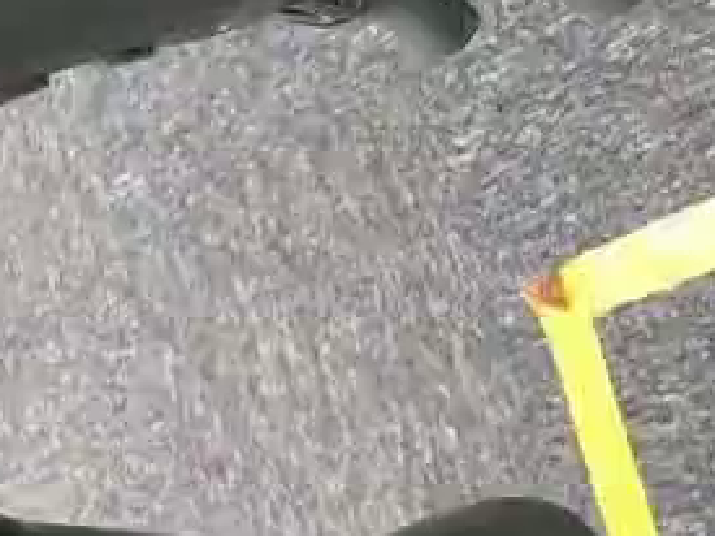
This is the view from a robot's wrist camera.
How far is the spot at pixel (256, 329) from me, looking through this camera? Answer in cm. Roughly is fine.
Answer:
about 105 cm
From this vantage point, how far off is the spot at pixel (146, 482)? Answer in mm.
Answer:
about 1200 mm
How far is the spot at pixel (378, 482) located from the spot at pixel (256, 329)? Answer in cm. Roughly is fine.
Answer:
about 19 cm
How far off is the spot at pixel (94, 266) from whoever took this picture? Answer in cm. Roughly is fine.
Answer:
about 125 cm
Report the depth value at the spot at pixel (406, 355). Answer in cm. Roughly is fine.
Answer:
about 90 cm
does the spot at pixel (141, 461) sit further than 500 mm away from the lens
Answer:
yes
